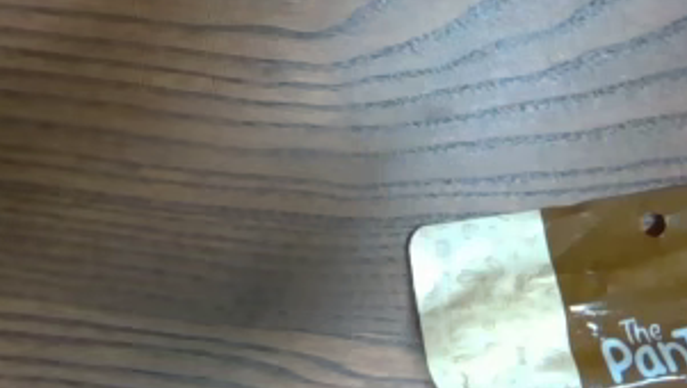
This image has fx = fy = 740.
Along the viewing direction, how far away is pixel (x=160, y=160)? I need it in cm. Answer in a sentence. Pixel (x=160, y=160) is at a depth of 23.7 cm.
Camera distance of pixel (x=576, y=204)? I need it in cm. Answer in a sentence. The camera sees pixel (x=576, y=204) at a depth of 25.0 cm.
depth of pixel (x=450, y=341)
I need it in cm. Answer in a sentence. From the lens, pixel (x=450, y=341) is about 25.3 cm away.
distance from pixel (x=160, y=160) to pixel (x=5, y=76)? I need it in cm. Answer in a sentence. The 3D distance between pixel (x=160, y=160) and pixel (x=5, y=76) comes to 5.6 cm.
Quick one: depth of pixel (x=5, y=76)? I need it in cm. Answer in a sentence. The z-distance from the camera to pixel (x=5, y=76) is 22.9 cm.
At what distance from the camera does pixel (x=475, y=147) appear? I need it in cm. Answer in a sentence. The range from the camera to pixel (x=475, y=147) is 24.5 cm.
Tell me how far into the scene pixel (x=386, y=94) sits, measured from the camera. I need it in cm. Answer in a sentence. Pixel (x=386, y=94) lies at roughly 24.0 cm from the camera.
